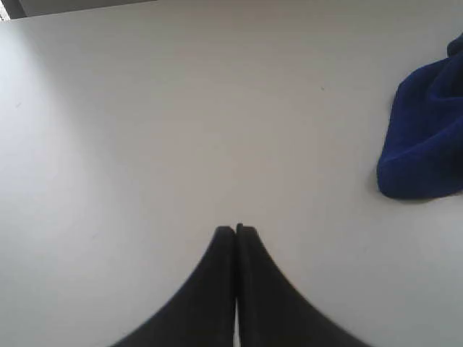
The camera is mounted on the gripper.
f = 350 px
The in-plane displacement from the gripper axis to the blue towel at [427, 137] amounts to 17.3 cm right and 2.3 cm down.
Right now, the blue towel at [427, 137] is 26.8 cm from the gripper tips.
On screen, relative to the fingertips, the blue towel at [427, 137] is higher.
